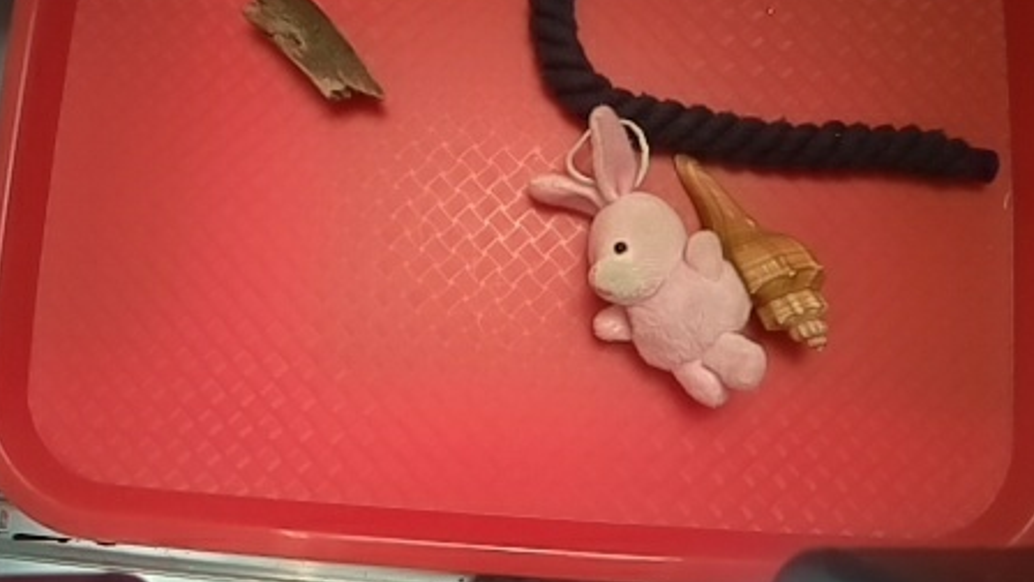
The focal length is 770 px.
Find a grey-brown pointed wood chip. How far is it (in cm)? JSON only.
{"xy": [315, 35], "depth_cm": 27.8}
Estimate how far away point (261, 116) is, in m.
0.289
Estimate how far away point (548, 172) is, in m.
0.279
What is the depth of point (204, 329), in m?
0.281
